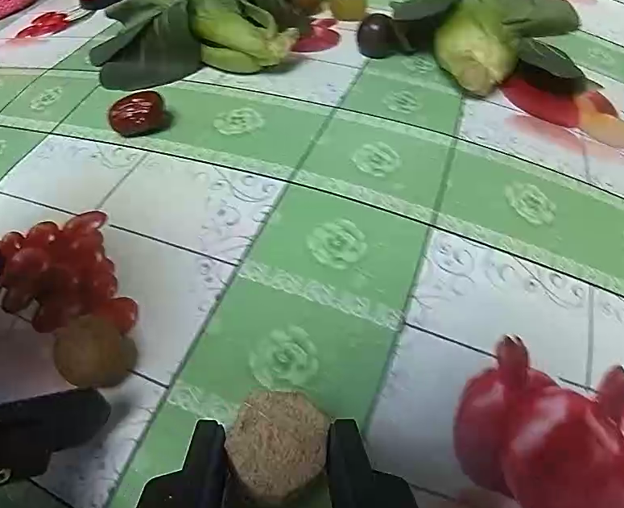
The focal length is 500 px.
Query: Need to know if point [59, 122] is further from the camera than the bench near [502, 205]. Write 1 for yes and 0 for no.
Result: 1
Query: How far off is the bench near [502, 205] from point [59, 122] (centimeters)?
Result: Roughly 22.3 centimeters.
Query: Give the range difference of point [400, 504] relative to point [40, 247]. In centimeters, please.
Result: Roughly -9.3 centimeters.
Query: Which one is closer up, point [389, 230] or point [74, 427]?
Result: Point [74, 427].
